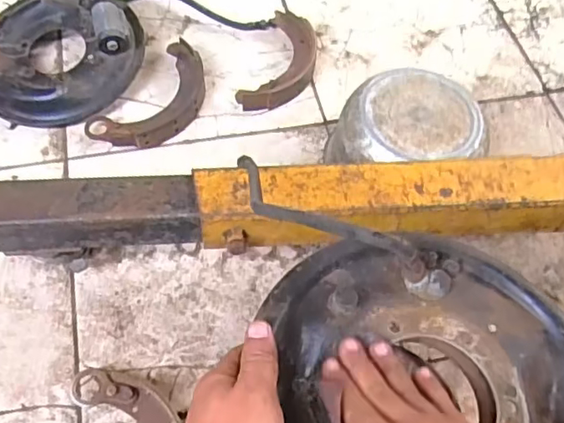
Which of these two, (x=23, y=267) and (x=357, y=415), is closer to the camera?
(x=357, y=415)

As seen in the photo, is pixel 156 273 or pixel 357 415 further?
pixel 156 273

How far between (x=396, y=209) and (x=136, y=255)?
357mm

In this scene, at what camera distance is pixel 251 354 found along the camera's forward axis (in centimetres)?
38.7

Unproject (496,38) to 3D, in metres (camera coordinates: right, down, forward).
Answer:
(0.384, -0.310, 1.042)

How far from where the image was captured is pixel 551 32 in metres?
1.059

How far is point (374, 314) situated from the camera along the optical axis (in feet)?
1.465

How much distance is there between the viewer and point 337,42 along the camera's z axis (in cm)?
101.3

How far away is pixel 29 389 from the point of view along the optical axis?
0.691 metres

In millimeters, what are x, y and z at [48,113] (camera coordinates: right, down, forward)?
(-350, -147, 874)

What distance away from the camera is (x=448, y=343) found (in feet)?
1.452

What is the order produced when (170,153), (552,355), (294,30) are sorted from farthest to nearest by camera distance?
(294,30)
(170,153)
(552,355)

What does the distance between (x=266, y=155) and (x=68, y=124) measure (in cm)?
30.4

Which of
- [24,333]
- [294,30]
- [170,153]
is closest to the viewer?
[24,333]

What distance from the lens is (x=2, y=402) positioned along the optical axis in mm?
680

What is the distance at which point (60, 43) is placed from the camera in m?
0.964

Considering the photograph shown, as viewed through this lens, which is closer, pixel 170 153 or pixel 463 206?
pixel 463 206

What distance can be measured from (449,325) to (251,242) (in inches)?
11.42

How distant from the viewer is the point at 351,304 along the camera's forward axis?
0.436 meters

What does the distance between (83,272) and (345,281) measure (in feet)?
1.440

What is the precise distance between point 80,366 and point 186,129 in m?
0.379

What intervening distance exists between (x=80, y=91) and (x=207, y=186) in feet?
1.120

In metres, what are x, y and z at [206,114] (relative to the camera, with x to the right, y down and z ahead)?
(-0.117, -0.151, 0.910)
